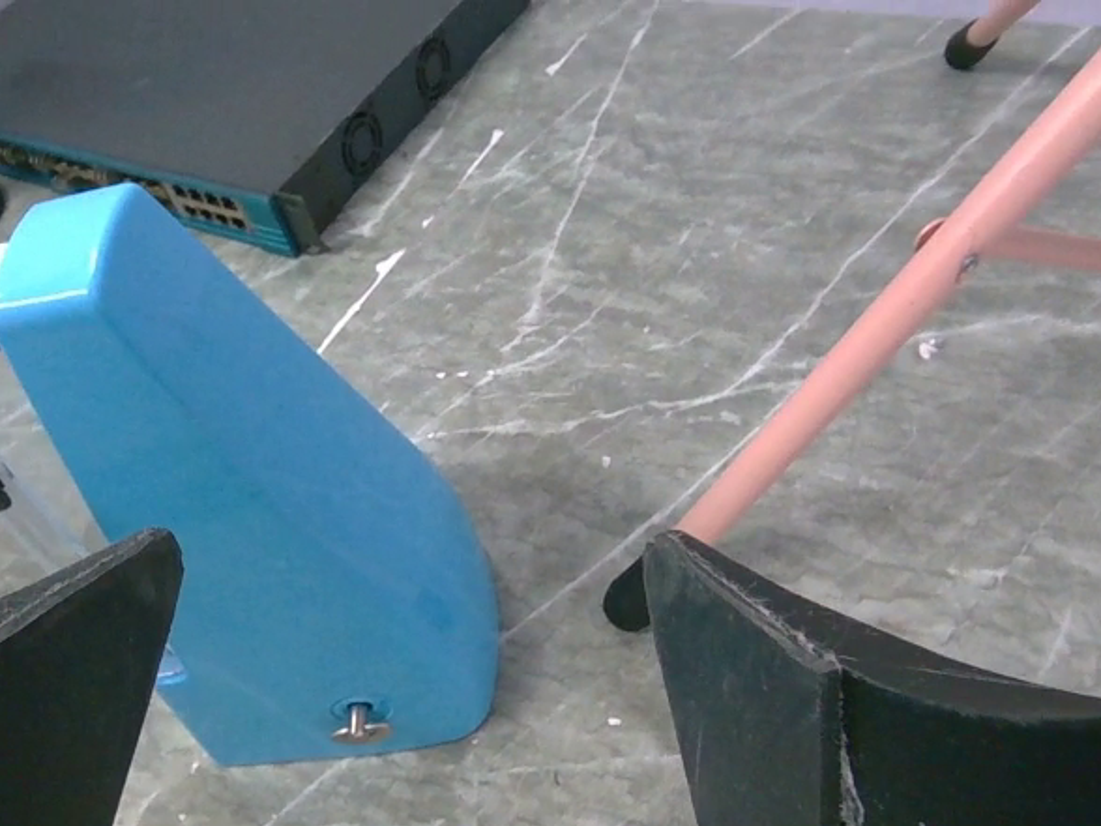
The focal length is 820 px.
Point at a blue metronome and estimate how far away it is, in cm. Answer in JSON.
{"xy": [220, 441], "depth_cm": 17.9}
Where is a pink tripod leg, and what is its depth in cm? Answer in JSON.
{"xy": [755, 467], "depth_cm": 24.4}
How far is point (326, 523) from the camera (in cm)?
20.9
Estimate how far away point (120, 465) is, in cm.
18.1
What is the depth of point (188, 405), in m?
0.17
